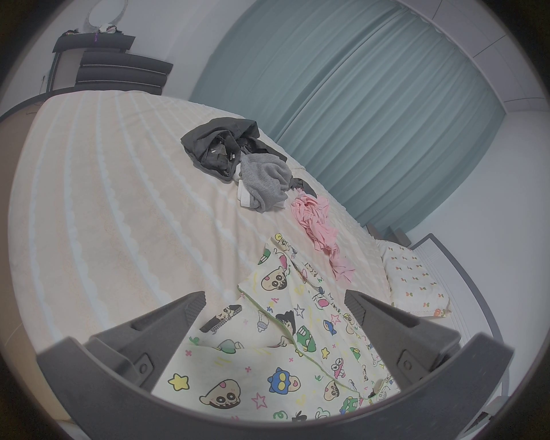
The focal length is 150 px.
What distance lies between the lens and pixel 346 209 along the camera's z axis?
1466mm

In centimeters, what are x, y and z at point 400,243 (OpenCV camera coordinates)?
(114.6, 21.2, 108.7)

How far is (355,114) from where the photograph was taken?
108.6cm

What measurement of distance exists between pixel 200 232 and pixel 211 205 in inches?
2.99

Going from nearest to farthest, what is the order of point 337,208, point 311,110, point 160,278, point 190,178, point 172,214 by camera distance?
point 160,278 → point 172,214 → point 190,178 → point 337,208 → point 311,110

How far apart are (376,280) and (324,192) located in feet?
2.190

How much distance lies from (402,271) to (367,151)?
1069 mm

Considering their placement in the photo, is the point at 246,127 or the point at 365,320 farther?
the point at 246,127

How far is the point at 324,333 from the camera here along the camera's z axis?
0.235m

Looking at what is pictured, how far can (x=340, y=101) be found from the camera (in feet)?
3.582

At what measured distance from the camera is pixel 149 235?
0.597 feet

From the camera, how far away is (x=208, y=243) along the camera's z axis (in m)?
0.240

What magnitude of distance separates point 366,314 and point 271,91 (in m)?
1.869

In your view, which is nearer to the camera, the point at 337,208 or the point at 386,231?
the point at 337,208

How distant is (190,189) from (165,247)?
0.493ft

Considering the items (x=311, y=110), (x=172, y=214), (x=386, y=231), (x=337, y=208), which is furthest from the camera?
(x=386, y=231)

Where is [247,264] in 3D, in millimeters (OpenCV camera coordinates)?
(-48, 82, 261)

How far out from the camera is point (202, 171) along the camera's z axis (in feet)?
1.178

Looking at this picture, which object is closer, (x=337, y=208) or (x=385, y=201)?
(x=337, y=208)

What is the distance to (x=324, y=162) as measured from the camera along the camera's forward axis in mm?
1379

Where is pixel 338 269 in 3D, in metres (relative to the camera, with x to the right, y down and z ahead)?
(0.194, 0.149, 0.414)

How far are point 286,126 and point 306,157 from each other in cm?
38.2

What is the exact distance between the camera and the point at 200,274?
200mm
